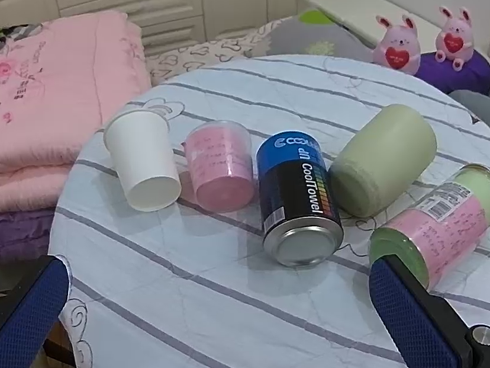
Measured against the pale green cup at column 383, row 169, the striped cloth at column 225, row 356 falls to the left in the image.
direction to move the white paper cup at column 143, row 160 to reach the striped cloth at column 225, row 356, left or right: right
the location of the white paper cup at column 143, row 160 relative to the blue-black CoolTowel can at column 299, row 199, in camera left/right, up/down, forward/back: 5.1 inches to the left, 1.1 inches up and 2.5 inches forward
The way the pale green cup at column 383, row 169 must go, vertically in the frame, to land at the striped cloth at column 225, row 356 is down.
